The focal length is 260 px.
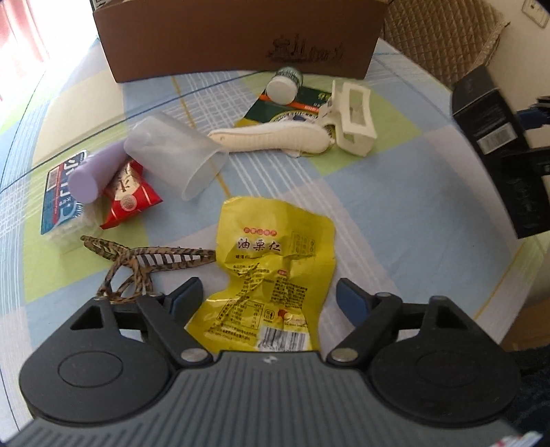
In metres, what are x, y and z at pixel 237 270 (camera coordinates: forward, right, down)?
(0.150, -0.019, 0.031)

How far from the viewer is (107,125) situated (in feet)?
0.795

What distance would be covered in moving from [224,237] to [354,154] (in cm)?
14.0

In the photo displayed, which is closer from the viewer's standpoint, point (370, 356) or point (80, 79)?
point (370, 356)

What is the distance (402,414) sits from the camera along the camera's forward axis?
0.036m

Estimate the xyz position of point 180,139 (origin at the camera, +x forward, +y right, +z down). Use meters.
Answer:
(0.184, -0.069, -0.062)

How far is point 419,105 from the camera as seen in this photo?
0.888ft

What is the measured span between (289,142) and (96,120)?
24.3 cm

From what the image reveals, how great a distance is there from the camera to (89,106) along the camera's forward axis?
0.853 ft

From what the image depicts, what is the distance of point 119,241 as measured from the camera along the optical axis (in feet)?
0.584

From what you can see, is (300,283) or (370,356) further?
(300,283)

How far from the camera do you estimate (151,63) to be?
10.17 inches

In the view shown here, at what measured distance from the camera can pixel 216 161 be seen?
214 mm

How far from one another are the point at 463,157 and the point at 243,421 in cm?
31.9

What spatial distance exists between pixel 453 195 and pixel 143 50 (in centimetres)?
38.6

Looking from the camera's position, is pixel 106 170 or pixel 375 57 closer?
pixel 106 170

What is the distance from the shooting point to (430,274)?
6.61 inches

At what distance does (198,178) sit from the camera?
20.6 centimetres

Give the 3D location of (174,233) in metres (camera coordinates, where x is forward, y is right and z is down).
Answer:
(0.183, -0.071, 0.011)

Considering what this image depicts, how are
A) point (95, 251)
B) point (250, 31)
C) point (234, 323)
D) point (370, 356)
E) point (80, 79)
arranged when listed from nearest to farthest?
point (370, 356), point (234, 323), point (95, 251), point (250, 31), point (80, 79)

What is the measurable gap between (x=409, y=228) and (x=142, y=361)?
20.0 centimetres

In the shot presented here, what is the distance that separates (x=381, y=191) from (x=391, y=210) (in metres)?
0.020

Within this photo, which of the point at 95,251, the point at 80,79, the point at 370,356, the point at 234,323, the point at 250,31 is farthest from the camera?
the point at 80,79
